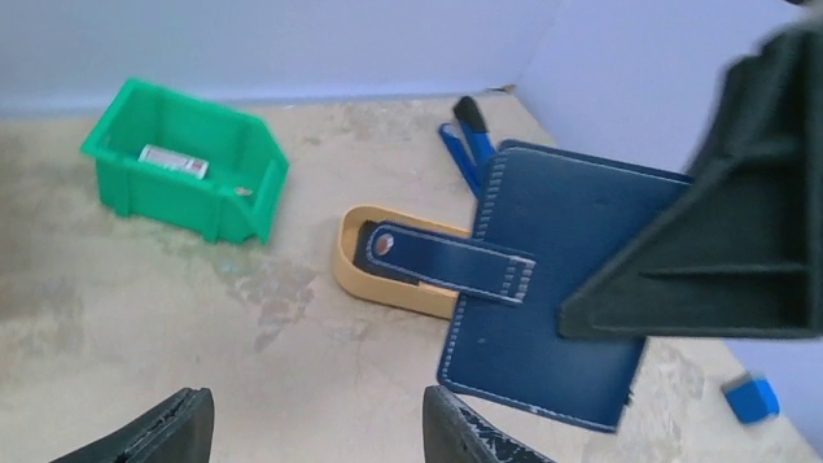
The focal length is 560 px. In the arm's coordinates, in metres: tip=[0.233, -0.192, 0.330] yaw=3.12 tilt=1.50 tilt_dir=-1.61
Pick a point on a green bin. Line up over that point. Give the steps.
Green bin: at (224, 202)
Where the gripper would land: below the picture
Offset right in the picture ≈ -0.049 m
Offset up in the picture ≈ 0.325 m
Picture right, in the arm's axes = (cos(yaw), sin(yaw)) = (cos(3.12), sin(3.12)) = (-1.000, 0.022)
Picture up, in the arm's axes = (-sin(yaw), cos(yaw)) = (-0.022, -1.000)
Move = offset right * picture right + offset up * picture up = -0.049 * (-1.000, 0.022) + 0.325 * (-0.022, -1.000) = (0.042, -0.326) m
Goal = tip + move = (0.233, -0.192) + (0.042, -0.326) = (0.275, -0.518) m
Length of the move = sqrt(0.042^2 + (-0.326)^2) = 0.329 m
Lined up before moving (within 0.02 m)? 0.329 >= 0.02, so no
